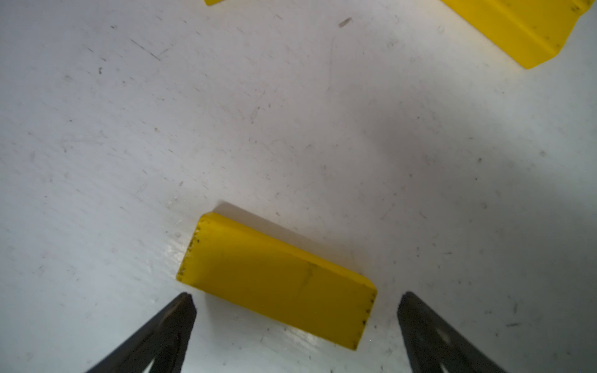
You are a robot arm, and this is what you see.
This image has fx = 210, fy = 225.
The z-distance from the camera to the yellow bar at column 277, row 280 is 3.8 inches.
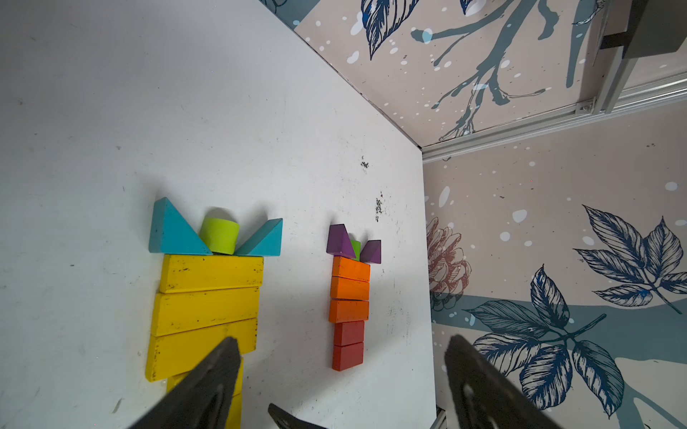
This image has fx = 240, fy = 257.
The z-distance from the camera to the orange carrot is 15.1 inches.
